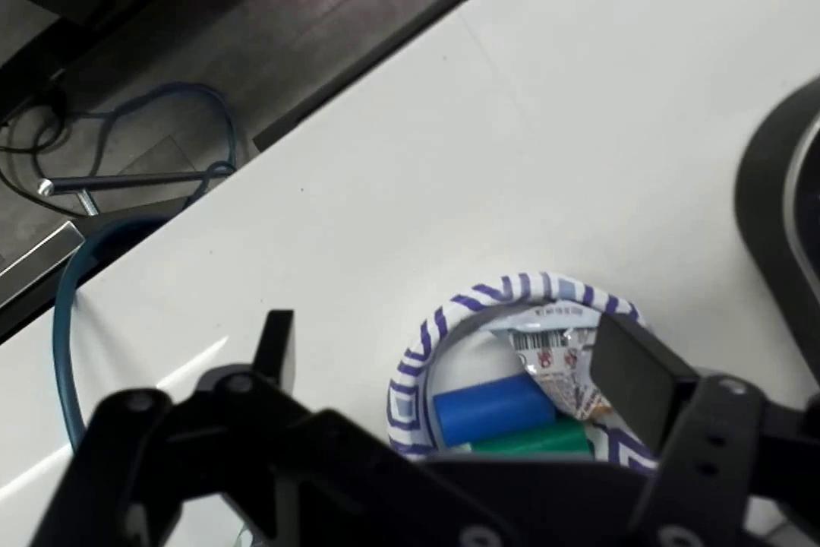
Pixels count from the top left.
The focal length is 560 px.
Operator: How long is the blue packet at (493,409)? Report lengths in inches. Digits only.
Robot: 2.4
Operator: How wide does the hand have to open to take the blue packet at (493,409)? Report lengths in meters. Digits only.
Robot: 0.030
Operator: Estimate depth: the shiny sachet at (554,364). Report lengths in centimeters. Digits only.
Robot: 28.5
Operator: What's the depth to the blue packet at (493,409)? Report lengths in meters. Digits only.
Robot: 0.303
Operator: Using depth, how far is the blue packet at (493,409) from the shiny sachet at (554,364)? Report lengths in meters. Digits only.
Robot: 0.042
